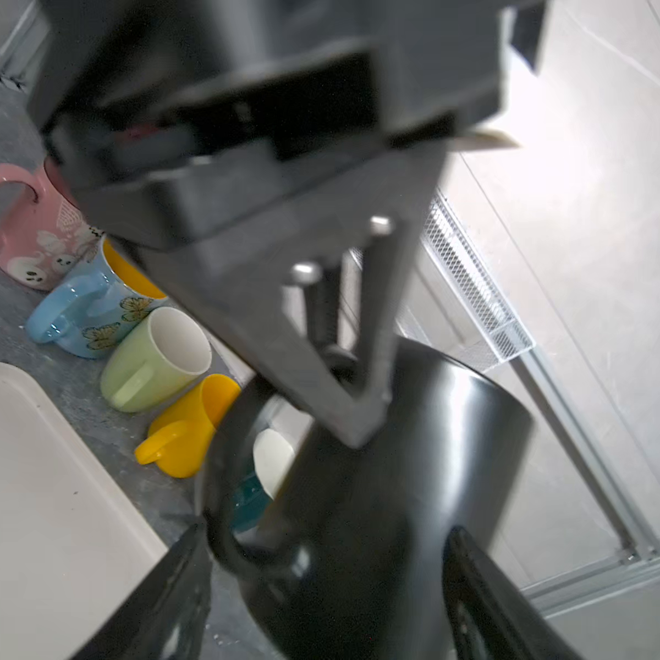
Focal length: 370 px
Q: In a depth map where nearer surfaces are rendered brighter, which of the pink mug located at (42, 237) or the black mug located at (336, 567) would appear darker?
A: The pink mug
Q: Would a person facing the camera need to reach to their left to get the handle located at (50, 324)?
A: No
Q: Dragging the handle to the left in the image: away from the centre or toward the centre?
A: Away from the centre
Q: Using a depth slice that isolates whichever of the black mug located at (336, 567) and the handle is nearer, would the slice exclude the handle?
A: Yes
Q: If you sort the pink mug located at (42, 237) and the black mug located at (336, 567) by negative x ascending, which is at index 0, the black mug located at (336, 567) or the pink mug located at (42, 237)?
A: The black mug
